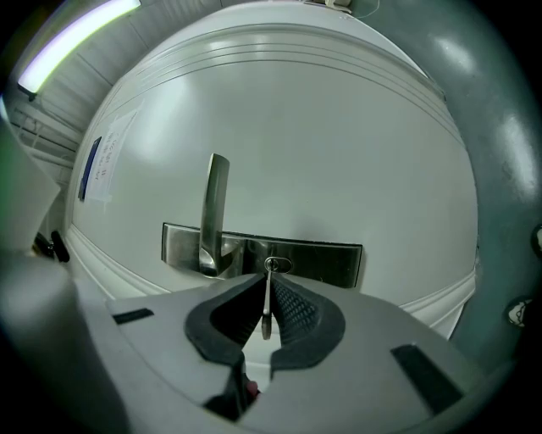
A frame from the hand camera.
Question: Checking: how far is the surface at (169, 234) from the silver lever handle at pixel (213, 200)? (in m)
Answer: 0.129 m.

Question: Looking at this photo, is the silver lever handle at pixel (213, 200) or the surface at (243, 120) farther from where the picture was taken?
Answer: The surface at (243, 120).

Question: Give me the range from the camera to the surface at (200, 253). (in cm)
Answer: 11.9 cm.

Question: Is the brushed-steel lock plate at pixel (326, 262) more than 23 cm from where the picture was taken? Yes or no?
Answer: No.

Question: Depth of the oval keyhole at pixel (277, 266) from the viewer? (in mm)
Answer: 169 mm.

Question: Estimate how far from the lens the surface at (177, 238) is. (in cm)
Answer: 17.6 cm.

